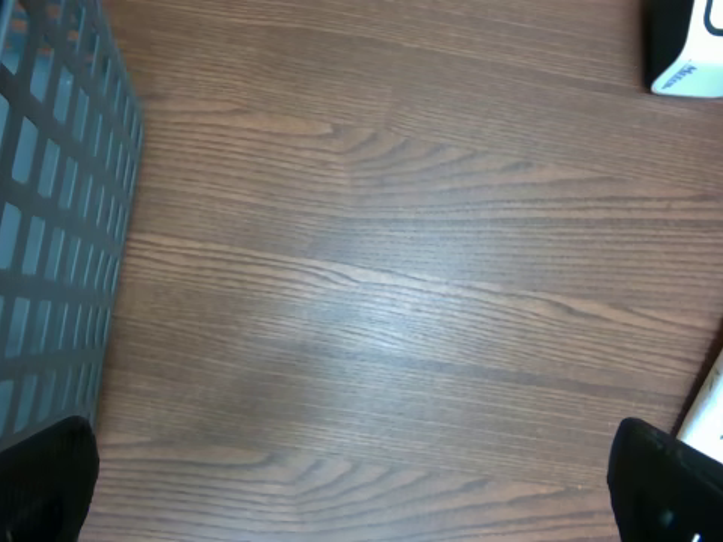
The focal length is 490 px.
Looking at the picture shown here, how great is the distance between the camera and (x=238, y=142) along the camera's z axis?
425mm

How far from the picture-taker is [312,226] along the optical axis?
0.42m

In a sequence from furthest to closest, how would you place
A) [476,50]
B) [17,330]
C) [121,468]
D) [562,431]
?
[476,50] → [562,431] → [121,468] → [17,330]

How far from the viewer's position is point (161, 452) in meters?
0.39

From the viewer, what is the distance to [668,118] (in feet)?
1.57

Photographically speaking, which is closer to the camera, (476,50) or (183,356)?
(183,356)

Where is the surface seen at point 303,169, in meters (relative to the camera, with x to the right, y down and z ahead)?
(-0.051, -0.089, 0.429)

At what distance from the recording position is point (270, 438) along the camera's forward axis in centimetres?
39.8

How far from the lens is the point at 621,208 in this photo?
0.46m

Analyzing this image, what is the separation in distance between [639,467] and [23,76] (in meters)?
0.23

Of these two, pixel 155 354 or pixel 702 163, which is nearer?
pixel 155 354

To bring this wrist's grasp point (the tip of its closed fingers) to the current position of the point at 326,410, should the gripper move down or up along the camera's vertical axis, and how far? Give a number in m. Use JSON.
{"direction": "down", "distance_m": 0.082}

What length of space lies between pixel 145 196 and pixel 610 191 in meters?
0.42

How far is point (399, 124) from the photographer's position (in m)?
0.45

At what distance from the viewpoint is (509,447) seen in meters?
0.42

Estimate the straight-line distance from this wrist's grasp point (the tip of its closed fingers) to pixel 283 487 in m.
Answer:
0.34

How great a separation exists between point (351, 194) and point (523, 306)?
18.1cm

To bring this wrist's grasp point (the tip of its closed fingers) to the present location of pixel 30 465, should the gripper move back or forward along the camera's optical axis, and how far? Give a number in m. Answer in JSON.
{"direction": "back", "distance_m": 0.020}

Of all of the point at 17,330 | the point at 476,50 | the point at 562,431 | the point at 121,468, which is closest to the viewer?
the point at 17,330

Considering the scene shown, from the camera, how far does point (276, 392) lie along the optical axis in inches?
15.85

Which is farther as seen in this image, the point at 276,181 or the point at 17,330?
the point at 276,181

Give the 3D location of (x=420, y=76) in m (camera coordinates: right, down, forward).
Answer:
(0.055, -0.180, 0.454)

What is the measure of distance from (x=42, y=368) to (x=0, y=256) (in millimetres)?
80

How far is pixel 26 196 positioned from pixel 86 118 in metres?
0.08

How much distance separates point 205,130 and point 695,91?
1.505 ft

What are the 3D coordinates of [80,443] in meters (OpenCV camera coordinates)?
(-0.053, 0.032, 0.090)

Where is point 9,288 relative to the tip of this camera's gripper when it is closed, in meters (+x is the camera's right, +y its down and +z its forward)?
(-0.144, -0.027, 0.104)
